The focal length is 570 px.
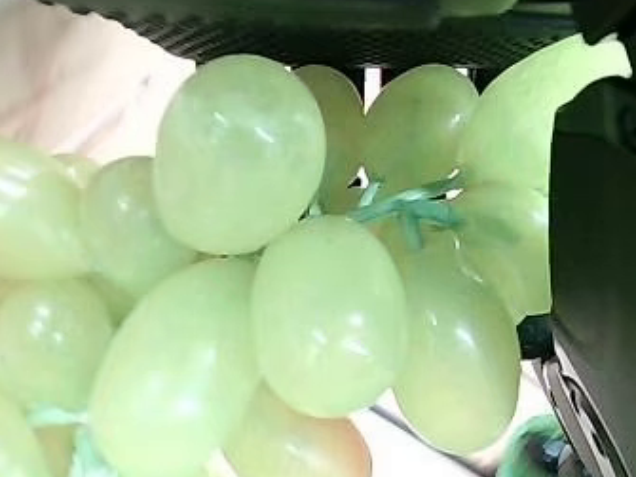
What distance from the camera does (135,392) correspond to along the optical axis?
0.272ft

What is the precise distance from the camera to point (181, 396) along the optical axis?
0.08 metres

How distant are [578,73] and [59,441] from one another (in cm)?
10.1

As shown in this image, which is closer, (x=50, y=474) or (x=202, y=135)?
(x=202, y=135)

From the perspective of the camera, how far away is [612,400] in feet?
0.25

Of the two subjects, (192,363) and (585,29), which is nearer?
(585,29)

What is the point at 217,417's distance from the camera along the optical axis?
0.08 m

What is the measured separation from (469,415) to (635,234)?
42 mm

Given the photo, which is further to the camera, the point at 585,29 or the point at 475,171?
the point at 475,171

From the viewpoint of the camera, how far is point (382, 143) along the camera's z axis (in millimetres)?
100

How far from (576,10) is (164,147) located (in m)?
0.05

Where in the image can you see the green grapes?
(276, 314)

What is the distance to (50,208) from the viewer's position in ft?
0.32

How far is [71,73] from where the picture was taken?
0.14 meters

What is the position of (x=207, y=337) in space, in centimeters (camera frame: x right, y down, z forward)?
(-1.5, 1.4, 8.3)

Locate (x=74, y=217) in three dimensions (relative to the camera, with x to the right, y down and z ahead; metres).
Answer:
(-0.040, -0.003, 0.098)

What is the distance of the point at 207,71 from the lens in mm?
78
